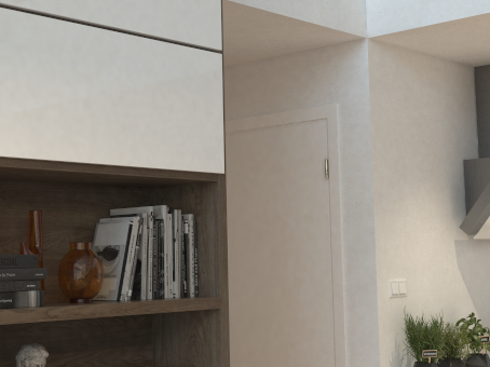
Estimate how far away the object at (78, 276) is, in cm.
273.4
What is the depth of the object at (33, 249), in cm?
271.4
